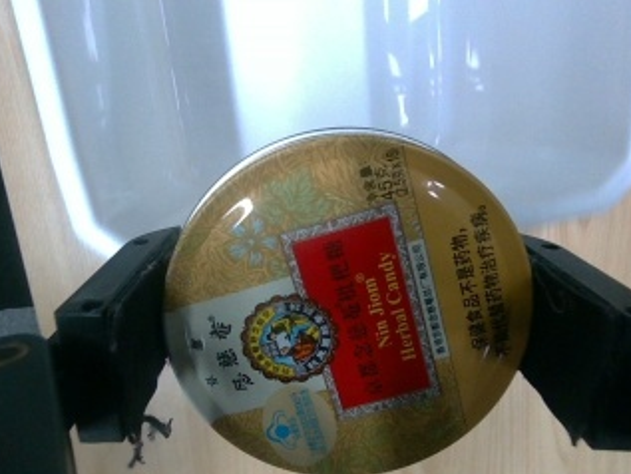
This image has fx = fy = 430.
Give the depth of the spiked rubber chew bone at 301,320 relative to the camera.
I don't see the spiked rubber chew bone anywhere in the frame.
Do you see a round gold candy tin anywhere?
yes
